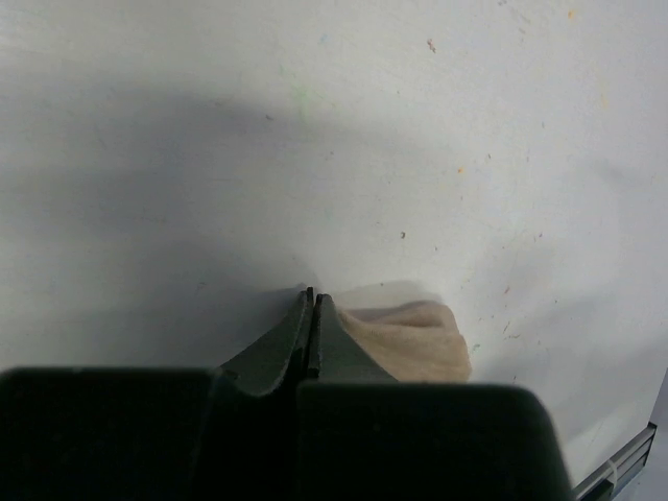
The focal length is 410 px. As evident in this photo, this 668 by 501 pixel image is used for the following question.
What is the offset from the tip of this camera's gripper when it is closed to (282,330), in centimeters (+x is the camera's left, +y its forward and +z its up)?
(0.7, -4.5, -0.2)

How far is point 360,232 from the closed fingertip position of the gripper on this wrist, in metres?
0.03

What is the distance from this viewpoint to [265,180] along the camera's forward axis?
0.13 metres

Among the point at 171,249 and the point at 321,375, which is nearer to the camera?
the point at 321,375

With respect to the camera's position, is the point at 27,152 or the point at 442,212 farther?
the point at 442,212

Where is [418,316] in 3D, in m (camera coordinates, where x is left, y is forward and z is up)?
(-0.041, 0.194, -0.030)

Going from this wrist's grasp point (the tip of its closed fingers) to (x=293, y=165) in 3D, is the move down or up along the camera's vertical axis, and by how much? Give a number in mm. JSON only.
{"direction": "up", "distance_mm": 47}

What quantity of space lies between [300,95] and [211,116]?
0.03m

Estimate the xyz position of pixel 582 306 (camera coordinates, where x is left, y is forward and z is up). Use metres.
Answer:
(-0.201, 0.324, -0.043)

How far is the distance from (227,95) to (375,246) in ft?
0.27

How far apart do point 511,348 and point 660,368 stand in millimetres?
445

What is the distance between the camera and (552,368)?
0.32 m

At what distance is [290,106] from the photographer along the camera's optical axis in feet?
0.43

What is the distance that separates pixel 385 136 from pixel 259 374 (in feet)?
0.36

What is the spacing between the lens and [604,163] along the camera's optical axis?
28.1 centimetres

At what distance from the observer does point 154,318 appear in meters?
0.12

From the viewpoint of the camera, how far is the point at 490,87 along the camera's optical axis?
0.614ft

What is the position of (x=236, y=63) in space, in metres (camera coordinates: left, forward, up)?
(0.028, 0.117, 0.055)

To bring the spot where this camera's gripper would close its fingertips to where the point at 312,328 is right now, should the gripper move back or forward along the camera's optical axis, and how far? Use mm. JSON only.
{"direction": "back", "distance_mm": 37}

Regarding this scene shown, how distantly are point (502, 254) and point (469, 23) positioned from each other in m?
0.12

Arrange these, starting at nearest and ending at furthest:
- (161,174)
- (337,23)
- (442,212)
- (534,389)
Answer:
(161,174) < (337,23) < (442,212) < (534,389)

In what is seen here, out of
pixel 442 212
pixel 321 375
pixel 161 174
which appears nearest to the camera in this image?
pixel 321 375

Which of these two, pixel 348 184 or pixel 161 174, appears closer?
pixel 161 174

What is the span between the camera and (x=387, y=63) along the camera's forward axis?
0.15 m

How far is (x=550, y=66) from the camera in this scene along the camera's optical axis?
0.696 ft

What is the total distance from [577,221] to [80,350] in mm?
295

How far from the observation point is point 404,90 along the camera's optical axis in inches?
6.17
